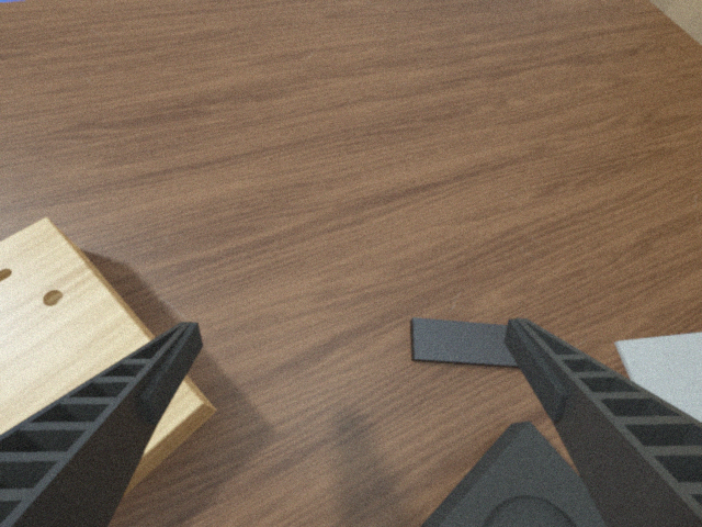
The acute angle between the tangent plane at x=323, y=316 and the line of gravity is 90 degrees.
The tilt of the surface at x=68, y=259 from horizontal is 0 degrees.
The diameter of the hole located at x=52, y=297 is 0.7 cm.
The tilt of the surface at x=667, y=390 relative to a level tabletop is 0 degrees.
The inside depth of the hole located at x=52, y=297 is 0.4 cm.
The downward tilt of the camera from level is 62 degrees.
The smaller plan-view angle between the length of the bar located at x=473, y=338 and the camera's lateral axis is 2 degrees.
